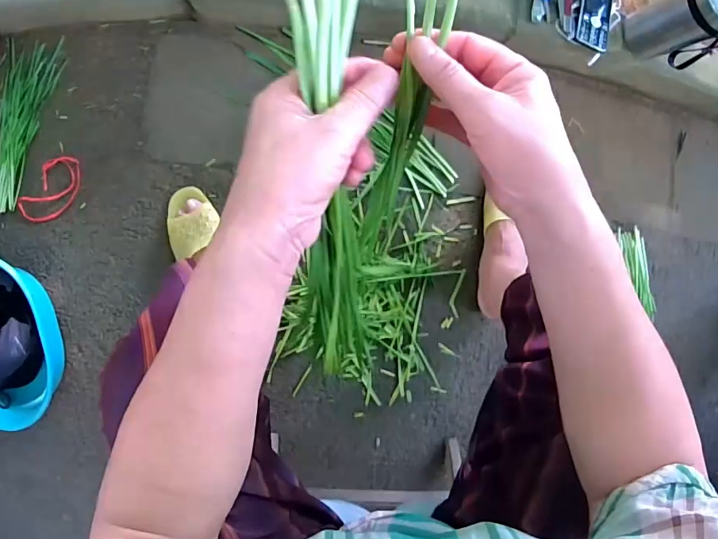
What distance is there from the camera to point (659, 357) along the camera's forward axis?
0.847 ft

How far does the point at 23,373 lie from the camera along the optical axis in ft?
2.40

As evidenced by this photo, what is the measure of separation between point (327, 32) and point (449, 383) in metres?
0.68

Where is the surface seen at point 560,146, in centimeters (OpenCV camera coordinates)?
(11.4, -6.8, 25.3)

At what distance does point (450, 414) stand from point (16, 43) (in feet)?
3.69

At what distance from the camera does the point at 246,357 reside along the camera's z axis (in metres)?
0.27

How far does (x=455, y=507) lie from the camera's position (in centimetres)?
43.5

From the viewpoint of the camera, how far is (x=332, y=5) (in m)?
0.24

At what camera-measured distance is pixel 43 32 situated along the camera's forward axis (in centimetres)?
73.0

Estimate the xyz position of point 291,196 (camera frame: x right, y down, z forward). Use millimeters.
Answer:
(-34, -36, 240)

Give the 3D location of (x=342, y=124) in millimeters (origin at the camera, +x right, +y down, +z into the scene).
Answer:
(-9, -78, 254)

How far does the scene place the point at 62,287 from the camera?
78.6cm

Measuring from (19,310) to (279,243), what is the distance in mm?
754

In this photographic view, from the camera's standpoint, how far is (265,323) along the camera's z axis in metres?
0.27

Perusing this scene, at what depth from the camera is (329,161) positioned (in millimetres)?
247

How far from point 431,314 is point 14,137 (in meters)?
0.84
